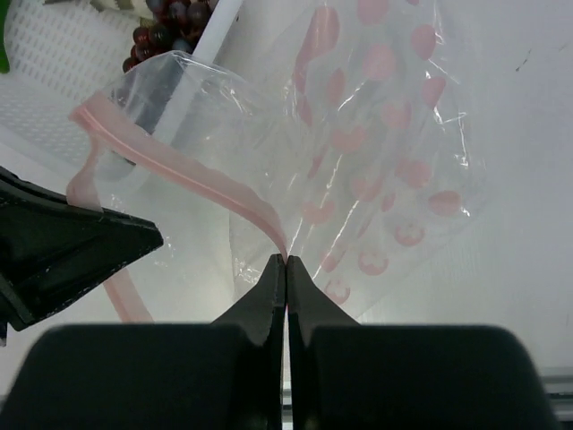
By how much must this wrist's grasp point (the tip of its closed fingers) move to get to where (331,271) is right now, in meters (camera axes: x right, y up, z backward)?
(0.045, -0.035, -0.213)

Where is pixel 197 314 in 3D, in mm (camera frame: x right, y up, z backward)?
(-103, -107, -388)

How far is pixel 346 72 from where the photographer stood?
13.88 inches

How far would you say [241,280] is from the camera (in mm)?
378

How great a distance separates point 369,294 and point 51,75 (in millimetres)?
428

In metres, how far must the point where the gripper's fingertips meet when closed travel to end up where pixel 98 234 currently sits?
0.121

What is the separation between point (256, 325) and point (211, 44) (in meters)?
0.257

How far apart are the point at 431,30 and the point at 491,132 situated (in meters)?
0.117

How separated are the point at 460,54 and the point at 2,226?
0.391 metres

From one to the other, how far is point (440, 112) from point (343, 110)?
0.097m

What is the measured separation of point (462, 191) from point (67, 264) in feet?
1.103

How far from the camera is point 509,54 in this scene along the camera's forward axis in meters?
0.335

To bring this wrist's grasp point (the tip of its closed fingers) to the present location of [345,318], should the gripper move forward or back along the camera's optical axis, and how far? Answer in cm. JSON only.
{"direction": "back", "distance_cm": 6.6}

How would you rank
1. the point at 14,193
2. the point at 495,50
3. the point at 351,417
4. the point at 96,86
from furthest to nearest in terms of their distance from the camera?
the point at 96,86, the point at 495,50, the point at 14,193, the point at 351,417

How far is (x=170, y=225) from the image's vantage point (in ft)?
1.276

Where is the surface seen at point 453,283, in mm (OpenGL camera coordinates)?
(164, -65, -349)

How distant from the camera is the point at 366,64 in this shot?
1.151ft

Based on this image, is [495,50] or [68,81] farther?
[68,81]

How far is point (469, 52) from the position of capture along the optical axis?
13.40 inches

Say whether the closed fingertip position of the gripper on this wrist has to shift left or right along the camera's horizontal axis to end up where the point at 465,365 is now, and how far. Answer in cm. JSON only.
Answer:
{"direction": "right", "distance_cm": 1.8}

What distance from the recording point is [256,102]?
1.200ft

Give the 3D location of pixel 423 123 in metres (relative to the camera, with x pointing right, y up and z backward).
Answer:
(0.133, 0.096, -0.350)

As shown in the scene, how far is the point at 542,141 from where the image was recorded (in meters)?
0.334

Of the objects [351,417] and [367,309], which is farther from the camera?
[367,309]

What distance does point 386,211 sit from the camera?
1.162 ft

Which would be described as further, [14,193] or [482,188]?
[482,188]

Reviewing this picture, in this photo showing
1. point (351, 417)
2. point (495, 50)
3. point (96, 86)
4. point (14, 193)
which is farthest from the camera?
point (96, 86)
